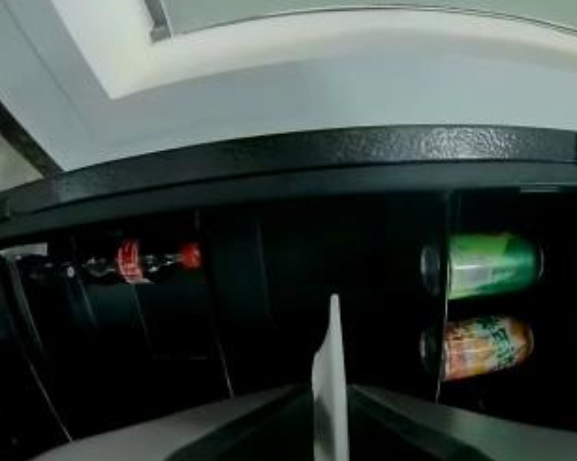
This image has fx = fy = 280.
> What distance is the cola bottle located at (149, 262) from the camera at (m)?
0.317 metres, roughly.
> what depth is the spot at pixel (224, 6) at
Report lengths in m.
It's roughly 0.534 metres from the lens.
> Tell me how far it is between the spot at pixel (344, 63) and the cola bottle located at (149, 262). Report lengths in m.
I'd say 0.447 metres.
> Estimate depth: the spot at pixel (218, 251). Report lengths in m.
About 0.466 metres from the camera.
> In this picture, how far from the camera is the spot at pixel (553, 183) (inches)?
Its depth is about 4.9 inches.
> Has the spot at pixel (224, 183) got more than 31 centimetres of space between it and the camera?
no
